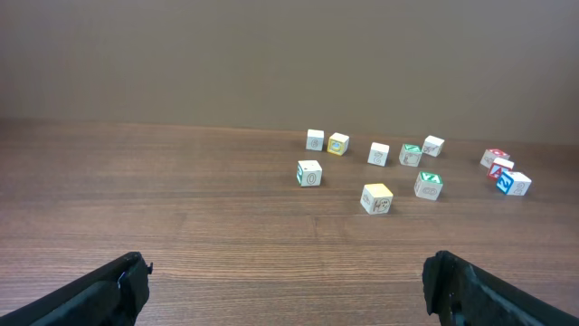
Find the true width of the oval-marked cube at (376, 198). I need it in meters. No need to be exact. I'd estimate 0.04 meters.
